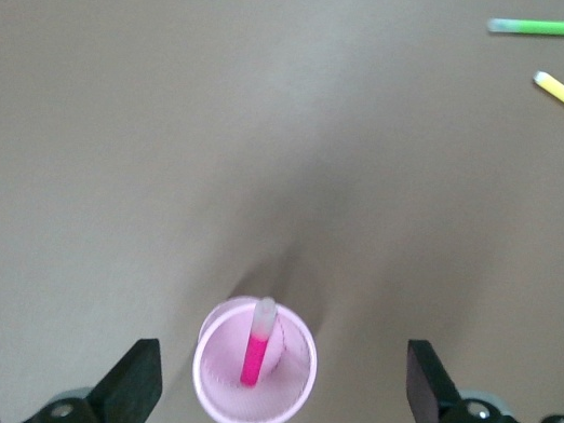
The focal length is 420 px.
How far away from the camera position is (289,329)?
1.190ft

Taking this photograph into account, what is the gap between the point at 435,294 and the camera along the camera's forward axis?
44.2 cm

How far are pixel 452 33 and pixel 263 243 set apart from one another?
1.129 feet

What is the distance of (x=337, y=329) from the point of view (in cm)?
41.6

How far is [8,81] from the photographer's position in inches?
15.30

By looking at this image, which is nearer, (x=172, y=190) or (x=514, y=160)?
(x=172, y=190)

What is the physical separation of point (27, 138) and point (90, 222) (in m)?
0.09

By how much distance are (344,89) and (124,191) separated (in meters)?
0.25

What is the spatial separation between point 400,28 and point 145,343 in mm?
461

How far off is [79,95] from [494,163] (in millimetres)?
450

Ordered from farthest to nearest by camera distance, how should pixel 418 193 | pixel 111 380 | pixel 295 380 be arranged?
pixel 418 193, pixel 295 380, pixel 111 380

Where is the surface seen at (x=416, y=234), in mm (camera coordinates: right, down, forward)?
(146, 25, 447)

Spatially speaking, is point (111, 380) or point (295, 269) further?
point (295, 269)

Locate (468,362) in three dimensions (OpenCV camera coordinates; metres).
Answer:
(0.201, 0.163, 0.439)

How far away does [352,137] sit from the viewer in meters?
0.45

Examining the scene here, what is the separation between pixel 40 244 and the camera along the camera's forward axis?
0.38m

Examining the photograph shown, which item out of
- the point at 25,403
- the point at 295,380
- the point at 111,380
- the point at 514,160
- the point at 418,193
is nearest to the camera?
the point at 111,380

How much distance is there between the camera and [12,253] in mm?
372

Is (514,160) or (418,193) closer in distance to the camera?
(418,193)

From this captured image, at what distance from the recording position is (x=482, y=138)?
1.575 ft

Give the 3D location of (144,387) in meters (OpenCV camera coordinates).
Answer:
(-0.045, 0.058, 0.140)

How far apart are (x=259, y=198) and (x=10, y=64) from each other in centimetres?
25.5

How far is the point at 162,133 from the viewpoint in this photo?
1.342 ft
